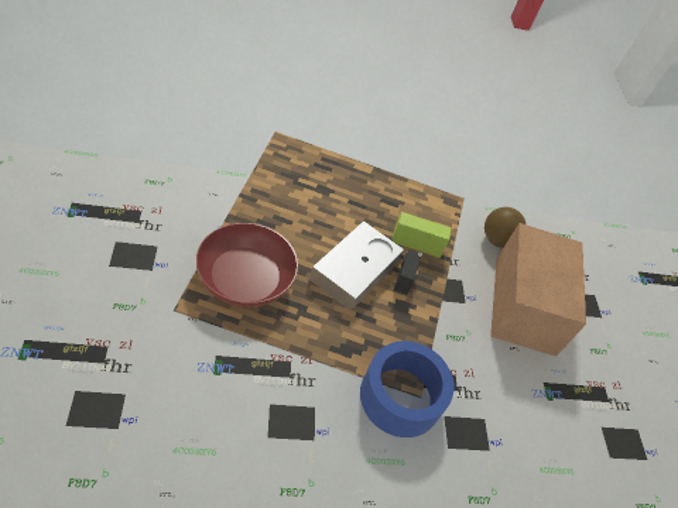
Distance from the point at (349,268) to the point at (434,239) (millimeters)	142 mm
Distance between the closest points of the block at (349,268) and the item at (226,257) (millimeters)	22 mm
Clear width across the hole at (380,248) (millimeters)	36 mm
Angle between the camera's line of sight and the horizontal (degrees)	50°
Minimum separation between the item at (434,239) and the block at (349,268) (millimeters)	23 mm
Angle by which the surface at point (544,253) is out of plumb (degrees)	90°
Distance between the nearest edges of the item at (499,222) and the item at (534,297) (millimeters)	7 mm
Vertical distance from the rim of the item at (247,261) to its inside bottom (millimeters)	28 mm
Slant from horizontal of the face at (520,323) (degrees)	90°
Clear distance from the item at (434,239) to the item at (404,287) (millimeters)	34 mm
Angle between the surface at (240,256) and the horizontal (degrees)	0°
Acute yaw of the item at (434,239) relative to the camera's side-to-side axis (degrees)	14°
